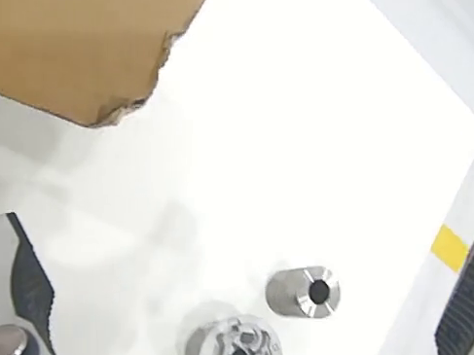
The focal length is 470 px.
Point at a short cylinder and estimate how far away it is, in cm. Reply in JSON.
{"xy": [304, 290], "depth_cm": 32.6}
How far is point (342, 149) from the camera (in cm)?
42.2
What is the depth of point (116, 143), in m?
0.339
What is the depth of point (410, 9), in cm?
141.8
